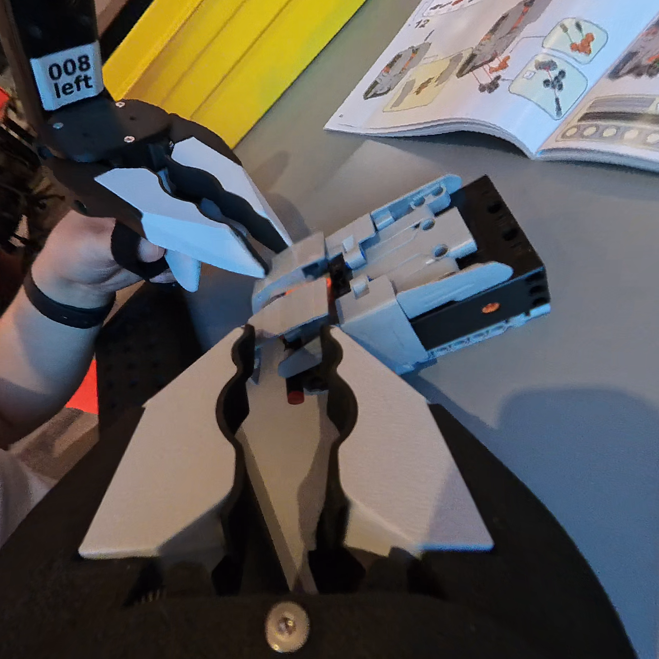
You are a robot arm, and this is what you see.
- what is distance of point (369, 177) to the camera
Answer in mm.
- 269 mm
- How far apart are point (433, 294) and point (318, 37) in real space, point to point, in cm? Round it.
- 36 cm
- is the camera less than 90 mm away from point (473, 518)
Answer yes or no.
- yes
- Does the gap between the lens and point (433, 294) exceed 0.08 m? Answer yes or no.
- yes
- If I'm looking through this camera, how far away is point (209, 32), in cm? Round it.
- 34 cm
